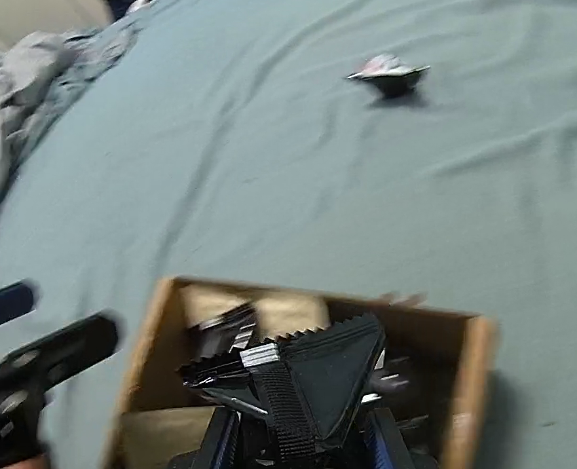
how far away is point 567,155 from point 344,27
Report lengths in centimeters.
about 30.4 cm
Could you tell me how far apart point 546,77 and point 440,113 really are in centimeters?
about 10.6 cm
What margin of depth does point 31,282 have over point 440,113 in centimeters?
about 13.0 cm
